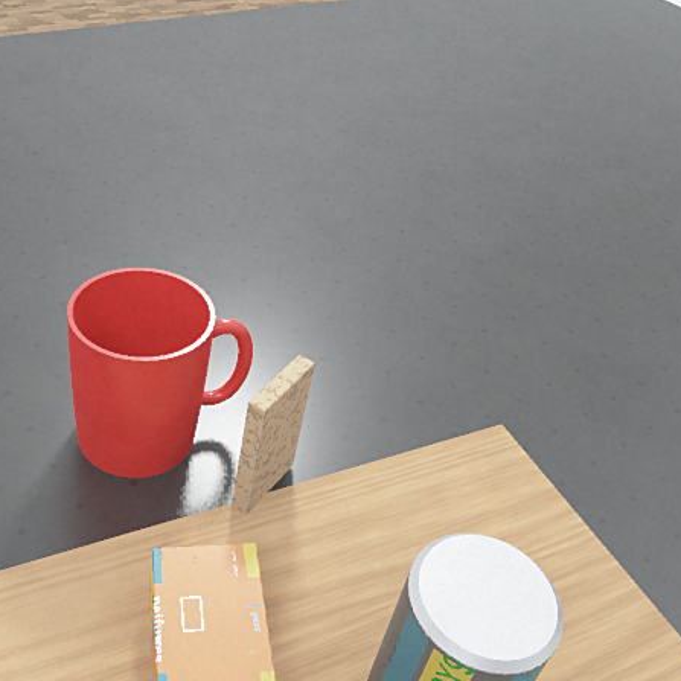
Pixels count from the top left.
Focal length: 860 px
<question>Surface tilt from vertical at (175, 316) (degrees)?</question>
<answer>2</answer>
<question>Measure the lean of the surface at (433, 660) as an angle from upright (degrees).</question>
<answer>0</answer>
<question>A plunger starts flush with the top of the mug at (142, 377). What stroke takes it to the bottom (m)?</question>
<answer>0.100</answer>
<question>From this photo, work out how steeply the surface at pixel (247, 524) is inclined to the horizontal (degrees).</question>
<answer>0</answer>
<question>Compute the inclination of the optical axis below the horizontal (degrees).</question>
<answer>40</answer>
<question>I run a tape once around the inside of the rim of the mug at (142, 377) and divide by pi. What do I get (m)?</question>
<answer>0.082</answer>
